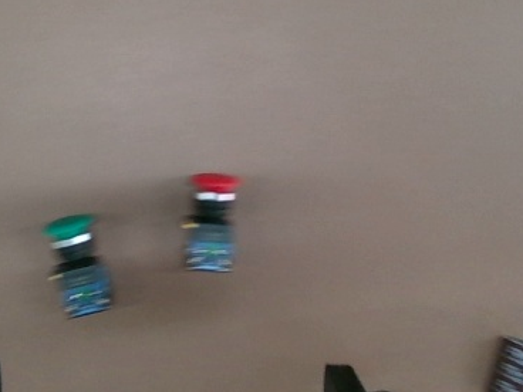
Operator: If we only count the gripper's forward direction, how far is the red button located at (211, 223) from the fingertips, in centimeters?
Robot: About 28 cm, forward only.
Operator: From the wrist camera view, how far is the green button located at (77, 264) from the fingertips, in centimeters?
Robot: Estimated at 29 cm.
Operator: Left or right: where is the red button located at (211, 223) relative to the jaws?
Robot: That's right.
